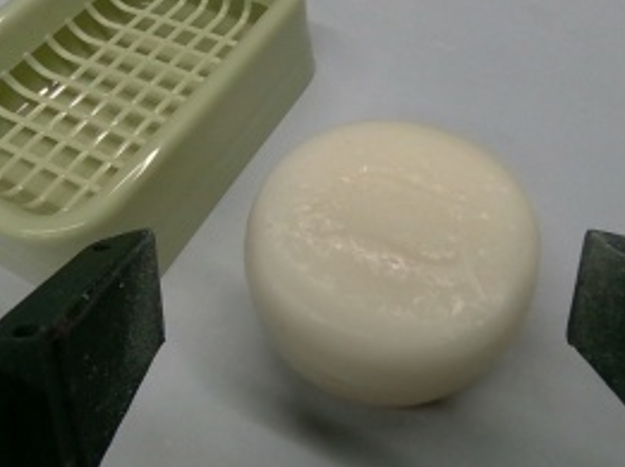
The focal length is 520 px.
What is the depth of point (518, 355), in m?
0.132
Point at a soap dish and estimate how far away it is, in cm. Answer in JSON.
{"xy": [96, 101], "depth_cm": 16.5}
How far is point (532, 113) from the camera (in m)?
0.174
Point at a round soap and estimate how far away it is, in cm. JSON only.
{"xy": [393, 259], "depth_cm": 10.6}
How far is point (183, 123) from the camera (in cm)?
13.3
